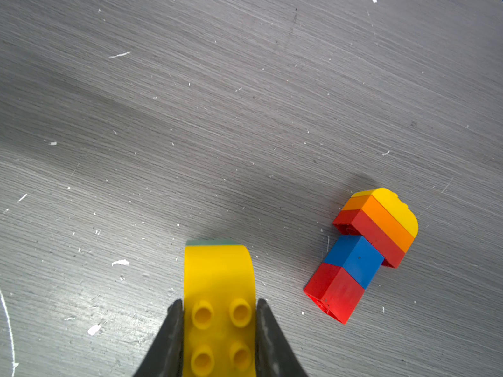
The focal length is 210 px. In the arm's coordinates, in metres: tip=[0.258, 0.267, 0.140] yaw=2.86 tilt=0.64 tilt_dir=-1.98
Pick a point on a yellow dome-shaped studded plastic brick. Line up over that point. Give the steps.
Yellow dome-shaped studded plastic brick: pixel (388, 198)
Spot straight below the gripper: (224, 309)
Error right in the image: about 0.176 m
Error up in the image: about 0.062 m
Image right, in the arm's axes = (cos(yaw), sin(yaw)) = (cos(2.86), sin(2.86)) = (-0.961, 0.278)
Image up, in the arm's axes = (-sin(yaw), cos(yaw)) = (-0.278, -0.961)
Move = error right * image right + error up * image up = 0.176 * (-0.961, 0.278) + 0.062 * (-0.278, -0.961) = (-0.186, -0.011) m
Target = tip + move = (0.258, 0.267) + (-0.186, -0.011) = (0.072, 0.256) m
Length of the move = sqrt((-0.186)^2 + (-0.011)^2) = 0.186 m
Already lined up (within 0.02 m)? 0.186 >= 0.02, so no
